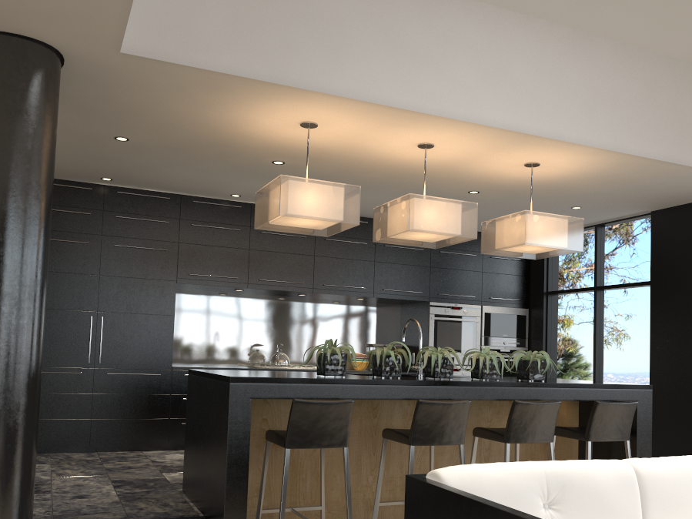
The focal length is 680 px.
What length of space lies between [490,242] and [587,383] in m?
1.28

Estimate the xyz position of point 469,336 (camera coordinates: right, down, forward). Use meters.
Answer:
(1.45, 0.91, 7.95)

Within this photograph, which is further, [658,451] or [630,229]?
[630,229]

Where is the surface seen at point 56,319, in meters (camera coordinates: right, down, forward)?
(-2.64, 0.55, 6.17)

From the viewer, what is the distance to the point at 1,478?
3.20 m

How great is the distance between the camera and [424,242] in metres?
5.20

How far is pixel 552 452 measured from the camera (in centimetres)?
440

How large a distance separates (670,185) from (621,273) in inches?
62.9

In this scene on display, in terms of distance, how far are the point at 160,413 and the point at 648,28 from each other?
5.23 meters

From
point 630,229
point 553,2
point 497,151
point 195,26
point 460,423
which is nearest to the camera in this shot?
point 195,26

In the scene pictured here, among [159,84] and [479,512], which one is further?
[159,84]

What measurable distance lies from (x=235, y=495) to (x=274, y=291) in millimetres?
3750

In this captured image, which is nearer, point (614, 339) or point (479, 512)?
point (479, 512)

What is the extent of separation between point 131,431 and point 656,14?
5.53 meters

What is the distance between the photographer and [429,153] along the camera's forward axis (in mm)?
5179

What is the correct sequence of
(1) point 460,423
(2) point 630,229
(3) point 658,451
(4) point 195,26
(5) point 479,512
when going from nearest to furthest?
(5) point 479,512, (4) point 195,26, (1) point 460,423, (3) point 658,451, (2) point 630,229

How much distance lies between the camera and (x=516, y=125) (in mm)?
4634

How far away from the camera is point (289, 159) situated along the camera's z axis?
547 centimetres

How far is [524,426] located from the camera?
4.30 meters

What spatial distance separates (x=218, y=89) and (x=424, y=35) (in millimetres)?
1355

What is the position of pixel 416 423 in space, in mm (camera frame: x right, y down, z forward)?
(417, 973, 3987)

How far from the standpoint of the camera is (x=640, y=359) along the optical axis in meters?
6.86

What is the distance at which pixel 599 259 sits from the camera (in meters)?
7.50
